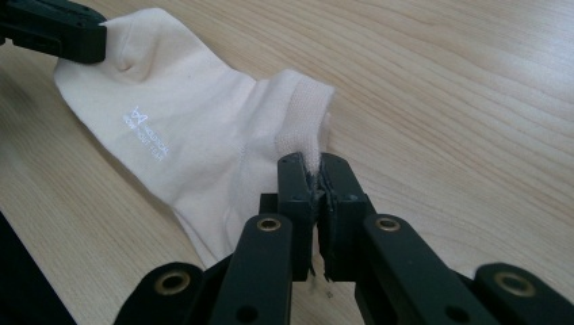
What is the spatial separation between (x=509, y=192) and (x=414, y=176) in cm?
4.3

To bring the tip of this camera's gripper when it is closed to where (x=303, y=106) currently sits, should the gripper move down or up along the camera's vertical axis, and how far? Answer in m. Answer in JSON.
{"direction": "up", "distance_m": 0.027}

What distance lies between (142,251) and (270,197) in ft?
0.31

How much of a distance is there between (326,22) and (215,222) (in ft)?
0.52

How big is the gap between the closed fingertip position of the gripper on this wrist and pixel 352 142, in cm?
5.6

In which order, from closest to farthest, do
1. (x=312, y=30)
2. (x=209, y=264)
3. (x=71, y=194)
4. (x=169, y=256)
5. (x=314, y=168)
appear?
1. (x=314, y=168)
2. (x=209, y=264)
3. (x=169, y=256)
4. (x=71, y=194)
5. (x=312, y=30)

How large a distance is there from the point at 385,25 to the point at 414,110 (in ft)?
0.23

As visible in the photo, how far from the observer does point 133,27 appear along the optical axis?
0.16 m

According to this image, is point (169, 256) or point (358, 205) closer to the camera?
point (358, 205)

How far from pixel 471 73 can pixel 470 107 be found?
2.5 cm

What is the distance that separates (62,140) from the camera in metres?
0.18

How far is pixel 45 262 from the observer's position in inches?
5.85

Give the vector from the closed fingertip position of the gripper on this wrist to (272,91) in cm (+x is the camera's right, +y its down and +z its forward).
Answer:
(-1.5, -3.7, 1.4)

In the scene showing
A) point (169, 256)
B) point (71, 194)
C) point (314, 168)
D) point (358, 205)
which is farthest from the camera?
point (71, 194)

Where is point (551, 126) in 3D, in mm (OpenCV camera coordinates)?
(136, -18, 150)

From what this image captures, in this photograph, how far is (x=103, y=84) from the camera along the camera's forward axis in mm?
167

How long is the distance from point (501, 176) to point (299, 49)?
13.6 cm

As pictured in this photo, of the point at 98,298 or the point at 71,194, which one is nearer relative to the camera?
the point at 98,298

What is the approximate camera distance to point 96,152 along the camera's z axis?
176mm

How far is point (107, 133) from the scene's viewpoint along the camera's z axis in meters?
0.15

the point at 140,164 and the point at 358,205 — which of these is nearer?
the point at 358,205

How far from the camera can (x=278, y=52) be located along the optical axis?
0.643 feet

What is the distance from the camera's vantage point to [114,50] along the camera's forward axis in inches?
6.56

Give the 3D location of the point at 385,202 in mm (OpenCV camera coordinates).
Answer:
(48, 20, 142)

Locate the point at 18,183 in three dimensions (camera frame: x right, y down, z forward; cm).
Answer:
(-15.8, 1.3, 17.3)

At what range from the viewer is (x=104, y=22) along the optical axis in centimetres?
16.1

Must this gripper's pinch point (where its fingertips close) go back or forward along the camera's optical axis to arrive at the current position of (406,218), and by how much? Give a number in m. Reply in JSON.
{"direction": "forward", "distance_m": 0.025}
